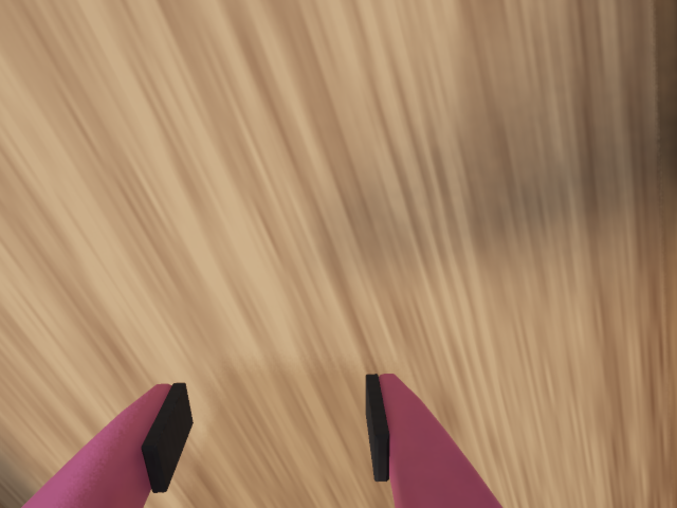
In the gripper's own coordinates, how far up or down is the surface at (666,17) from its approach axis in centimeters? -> Up by 6.5 cm.
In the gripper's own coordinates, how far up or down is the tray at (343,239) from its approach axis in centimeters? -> Up by 1.6 cm.
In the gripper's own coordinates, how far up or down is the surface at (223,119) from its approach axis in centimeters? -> Up by 4.5 cm.
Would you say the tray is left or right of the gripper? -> Right.
